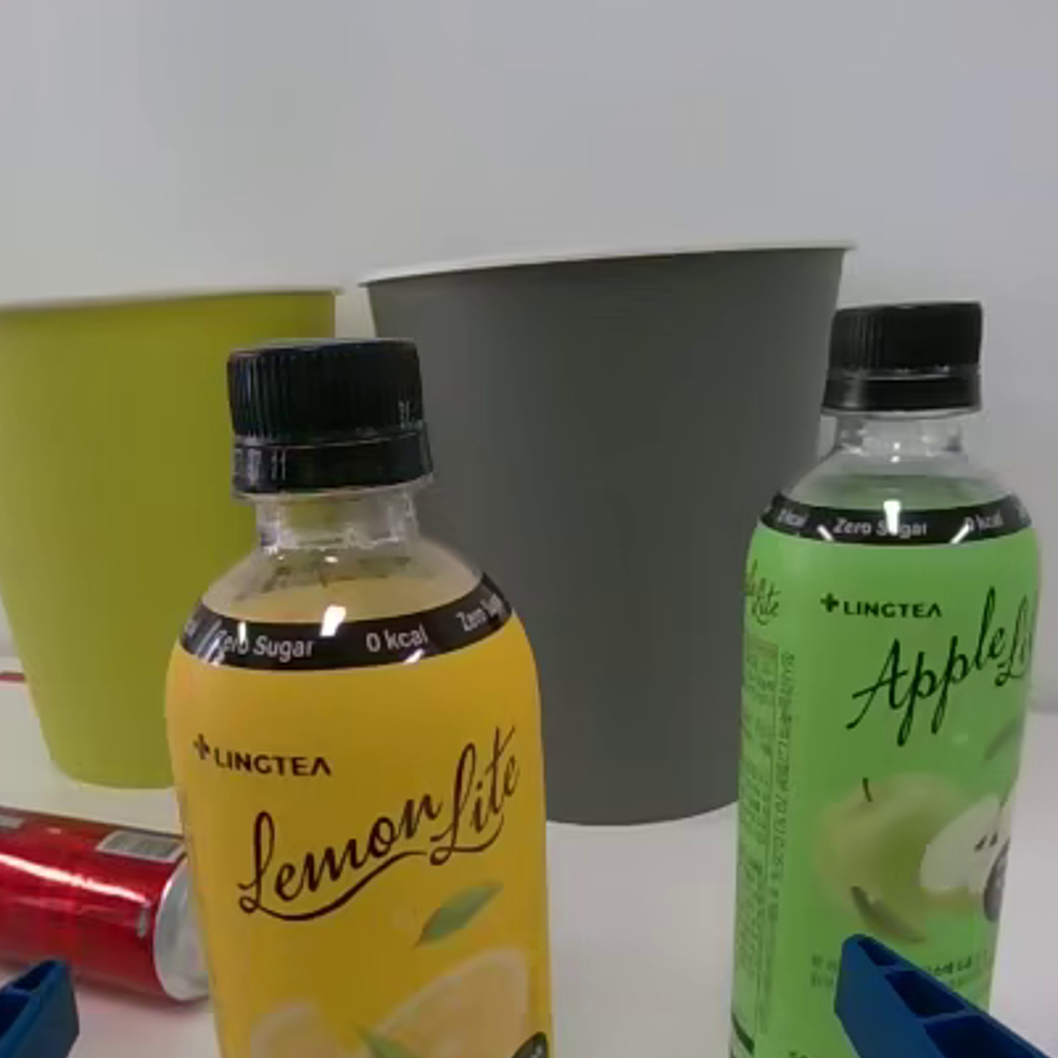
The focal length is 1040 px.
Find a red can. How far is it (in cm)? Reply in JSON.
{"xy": [67, 895], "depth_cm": 33.7}
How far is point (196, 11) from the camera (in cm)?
53.8
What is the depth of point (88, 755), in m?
0.514
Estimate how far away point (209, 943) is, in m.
0.171
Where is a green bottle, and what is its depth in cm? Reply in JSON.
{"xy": [887, 811], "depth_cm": 22.4}
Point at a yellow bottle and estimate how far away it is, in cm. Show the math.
Location: (378, 966)
Opposite edges: (202, 910), (544, 891)
Apparent size = √((544 − 202)² + (910 − 891)²) = 343 px
Actual size ≈ 5.7 cm
Depth = focal length × actual size / apparent size = 1040 × 5.7 / 343 = 17.3 cm
